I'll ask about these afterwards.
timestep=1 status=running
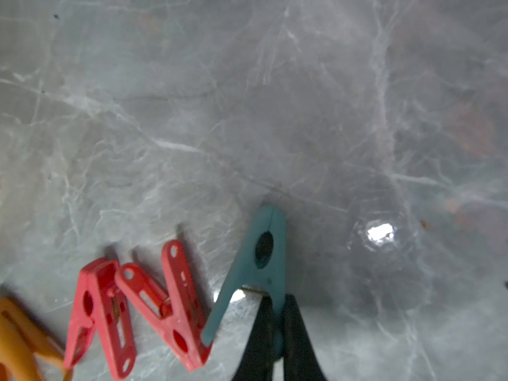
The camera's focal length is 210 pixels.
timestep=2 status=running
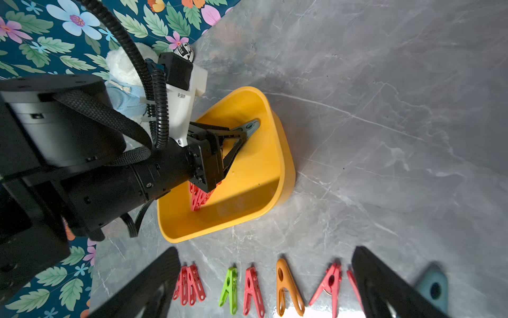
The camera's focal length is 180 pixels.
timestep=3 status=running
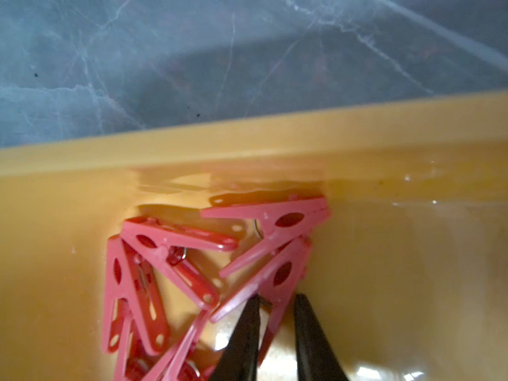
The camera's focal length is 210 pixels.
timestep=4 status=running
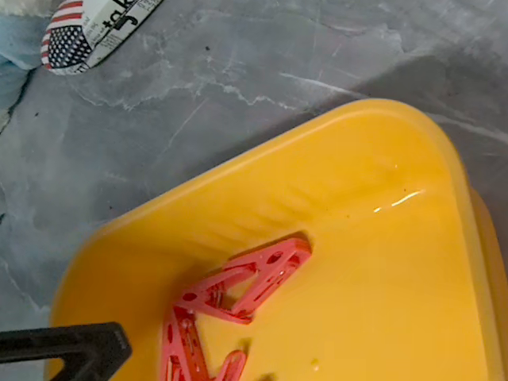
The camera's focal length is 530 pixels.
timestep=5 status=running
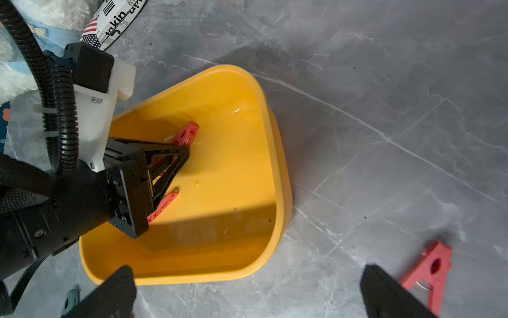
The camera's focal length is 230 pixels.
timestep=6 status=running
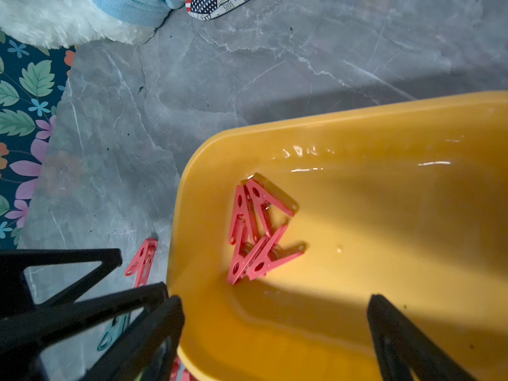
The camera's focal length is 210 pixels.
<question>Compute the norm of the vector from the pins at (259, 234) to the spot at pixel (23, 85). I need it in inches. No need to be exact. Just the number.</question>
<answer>23</answer>
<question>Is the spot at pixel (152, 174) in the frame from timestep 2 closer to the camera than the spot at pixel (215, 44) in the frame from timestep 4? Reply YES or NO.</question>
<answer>YES</answer>
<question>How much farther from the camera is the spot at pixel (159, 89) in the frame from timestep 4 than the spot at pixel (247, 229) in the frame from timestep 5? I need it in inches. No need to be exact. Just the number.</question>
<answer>8</answer>
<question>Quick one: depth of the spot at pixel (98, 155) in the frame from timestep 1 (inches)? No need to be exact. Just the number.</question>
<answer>4</answer>
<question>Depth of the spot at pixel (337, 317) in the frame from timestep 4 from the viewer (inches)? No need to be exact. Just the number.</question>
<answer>11</answer>
